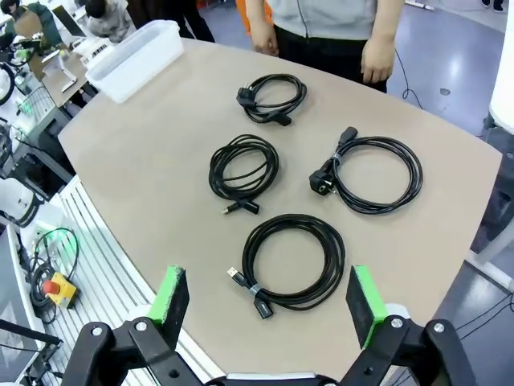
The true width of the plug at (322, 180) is 4.1 cm.
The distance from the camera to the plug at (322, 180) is 46.7 cm.
